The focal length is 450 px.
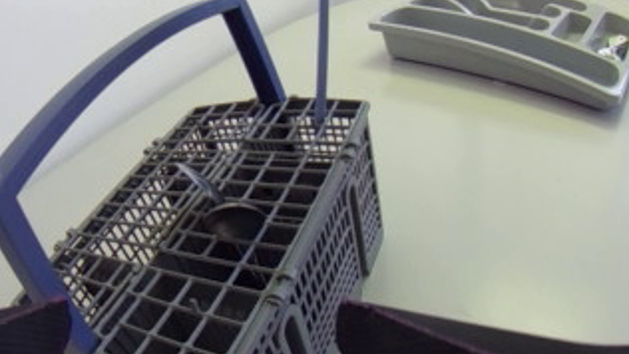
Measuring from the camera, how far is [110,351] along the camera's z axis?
16.9 cm

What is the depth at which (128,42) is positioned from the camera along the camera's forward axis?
192 mm

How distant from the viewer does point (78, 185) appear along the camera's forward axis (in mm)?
544

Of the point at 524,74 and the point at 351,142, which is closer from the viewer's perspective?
the point at 351,142

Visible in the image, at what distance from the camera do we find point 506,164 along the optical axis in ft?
1.33

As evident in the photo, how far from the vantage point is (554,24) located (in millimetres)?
531

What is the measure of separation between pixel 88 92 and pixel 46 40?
1.733ft

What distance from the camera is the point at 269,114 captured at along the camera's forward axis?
311 millimetres

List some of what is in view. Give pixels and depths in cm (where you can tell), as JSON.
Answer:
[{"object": "slim blue-handled utensil", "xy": [323, 26]}, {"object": "blue arched handle", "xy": [84, 86], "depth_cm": 16.4}]

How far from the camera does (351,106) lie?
0.30 meters

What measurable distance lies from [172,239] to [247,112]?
12.7 centimetres

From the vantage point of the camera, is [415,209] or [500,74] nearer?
[415,209]

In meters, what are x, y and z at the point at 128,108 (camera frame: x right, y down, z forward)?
(-0.306, -0.119, 0.702)

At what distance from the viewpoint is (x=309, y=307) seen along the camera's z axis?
9.00 inches

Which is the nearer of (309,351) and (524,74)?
(309,351)

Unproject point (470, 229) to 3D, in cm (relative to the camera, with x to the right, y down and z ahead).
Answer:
(12.9, 4.0, 35.1)

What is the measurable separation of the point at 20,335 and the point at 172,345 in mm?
106

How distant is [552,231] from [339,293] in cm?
19.1
